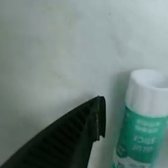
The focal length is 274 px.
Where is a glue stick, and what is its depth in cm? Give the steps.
Position in the image: (143, 136)
Edge pixels: (117, 140), (159, 149)
Apparent span = sqrt((159 - 117)^2 + (149 - 140)^2) = 43 px
Actual span ≈ 2.1 cm
Distance from the camera = focal length * actual span / apparent span = 274 * 2.1 / 43 = 13.4 cm
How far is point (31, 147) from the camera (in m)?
0.10
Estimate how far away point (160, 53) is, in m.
0.13
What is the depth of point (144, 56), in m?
0.13
